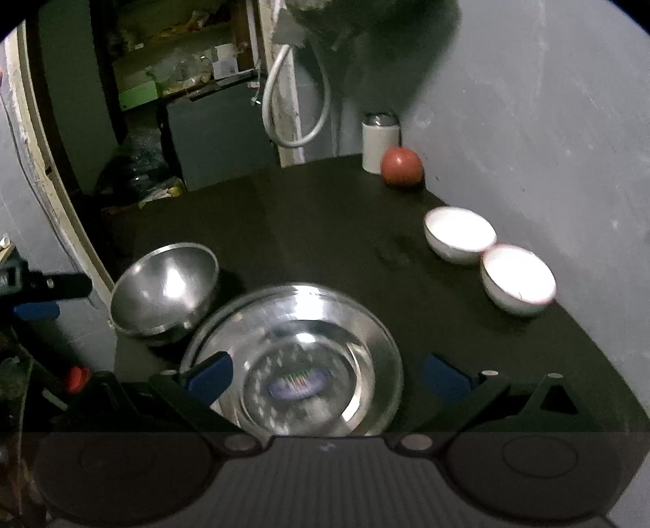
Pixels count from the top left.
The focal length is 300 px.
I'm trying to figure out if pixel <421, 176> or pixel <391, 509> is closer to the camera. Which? Pixel <391, 509>.
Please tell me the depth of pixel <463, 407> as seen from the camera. 6.8 centimetres.
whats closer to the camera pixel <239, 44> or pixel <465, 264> Pixel <465, 264>.
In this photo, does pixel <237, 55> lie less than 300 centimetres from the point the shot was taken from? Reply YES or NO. YES.
